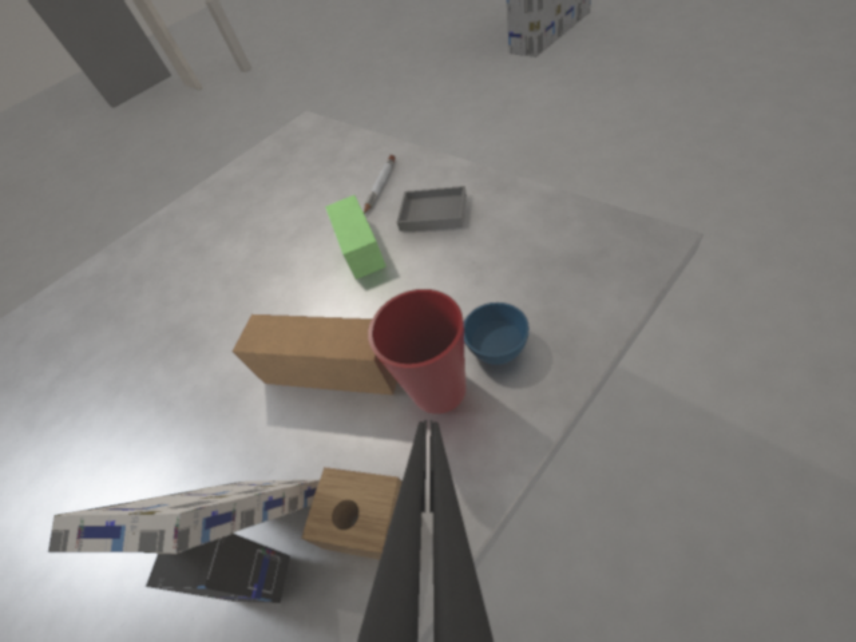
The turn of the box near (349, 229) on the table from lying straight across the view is 69 degrees.
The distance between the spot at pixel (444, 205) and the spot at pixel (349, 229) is 14 centimeters.
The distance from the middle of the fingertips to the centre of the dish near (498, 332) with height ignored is 18 centimeters.
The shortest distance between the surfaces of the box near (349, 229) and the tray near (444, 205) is 4 centimeters.
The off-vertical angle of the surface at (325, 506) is 89 degrees.
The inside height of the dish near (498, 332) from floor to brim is 2 centimeters.
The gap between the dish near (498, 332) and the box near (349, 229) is 15 centimeters.
